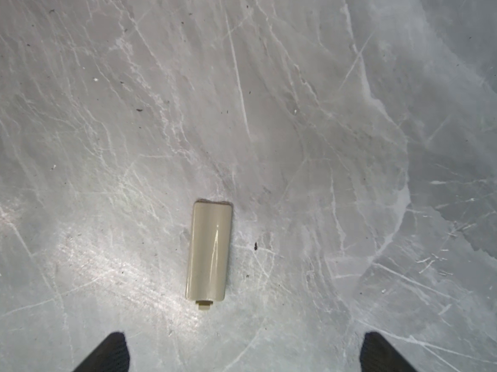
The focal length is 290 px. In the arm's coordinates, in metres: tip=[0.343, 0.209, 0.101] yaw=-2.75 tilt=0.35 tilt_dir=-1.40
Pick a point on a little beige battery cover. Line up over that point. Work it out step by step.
Little beige battery cover: pixel (209, 253)
Where the gripper would land: (234, 251)
Offset right in the picture: about -0.016 m
Offset up in the picture: about 0.001 m
Picture right, in the arm's axes = (cos(yaw), sin(yaw)) = (cos(-2.75), sin(-2.75)) = (-0.924, -0.382)
Picture up, in the arm's axes = (-sin(yaw), cos(yaw)) = (0.382, -0.924)
Move = offset right * picture right + offset up * picture up = -0.016 * (-0.924, -0.382) + 0.001 * (0.382, -0.924) = (0.015, 0.005) m
Target = tip + move = (0.343, 0.209) + (0.015, 0.005) = (0.358, 0.214) m
Distance to move = sqrt(0.015^2 + 0.005^2) = 0.016 m
Lined up to begin with (within 0.02 m)? 0.016 < 0.02, so yes
